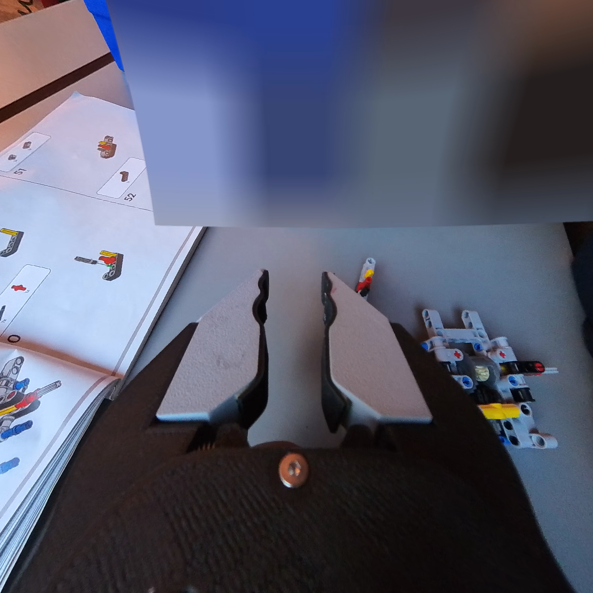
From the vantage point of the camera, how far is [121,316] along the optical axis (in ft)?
0.54

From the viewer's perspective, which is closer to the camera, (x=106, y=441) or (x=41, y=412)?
(x=106, y=441)

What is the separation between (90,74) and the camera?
1.001 feet

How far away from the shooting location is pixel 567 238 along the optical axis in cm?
26.1

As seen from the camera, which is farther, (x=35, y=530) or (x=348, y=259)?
(x=348, y=259)

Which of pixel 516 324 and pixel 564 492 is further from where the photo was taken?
pixel 516 324

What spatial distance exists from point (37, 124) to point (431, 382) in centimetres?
38.5

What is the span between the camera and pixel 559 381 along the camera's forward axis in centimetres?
18.3

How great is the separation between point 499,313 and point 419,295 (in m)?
0.07

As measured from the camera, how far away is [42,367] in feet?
0.44

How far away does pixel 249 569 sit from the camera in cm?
3.9

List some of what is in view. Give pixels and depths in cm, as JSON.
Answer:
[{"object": "grey table", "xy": [288, 244], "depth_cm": 21.4}, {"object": "white-and-grey brick assembly", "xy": [481, 375], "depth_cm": 16.0}, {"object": "open instruction booklet", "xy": [80, 256], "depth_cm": 18.0}]

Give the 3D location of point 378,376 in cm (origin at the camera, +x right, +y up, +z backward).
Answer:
(2.4, -2.4, -7.4)

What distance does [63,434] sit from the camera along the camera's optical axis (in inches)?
4.83

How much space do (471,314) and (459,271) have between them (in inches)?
2.27

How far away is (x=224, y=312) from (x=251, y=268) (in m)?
0.10

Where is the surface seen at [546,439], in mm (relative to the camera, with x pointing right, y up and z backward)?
(139, -80, -138)

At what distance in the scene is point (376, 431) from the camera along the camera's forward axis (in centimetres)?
6.4
